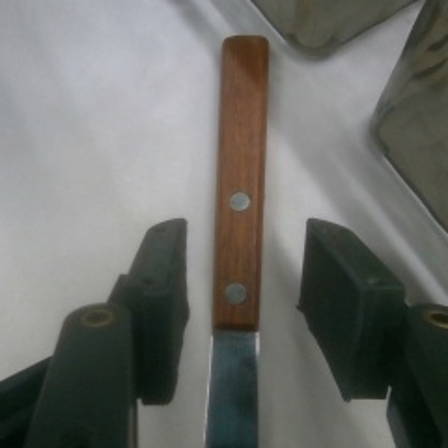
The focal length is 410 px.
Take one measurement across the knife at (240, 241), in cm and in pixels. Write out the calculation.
Actual span: about 1.3 cm
Opposite edges: (215, 241), (260, 242)
Apparent span = sqrt((260 - 215)^2 + (242 - 241)^2) = 45 px
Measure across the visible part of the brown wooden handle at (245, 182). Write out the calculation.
Actual span: about 1.3 cm
Opposite edges: (219, 181), (264, 183)
Apparent span = sqrt((264 - 219)^2 + (183 - 181)^2) = 45 px
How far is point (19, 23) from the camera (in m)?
0.164
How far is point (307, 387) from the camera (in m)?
0.114
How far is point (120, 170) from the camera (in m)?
0.140
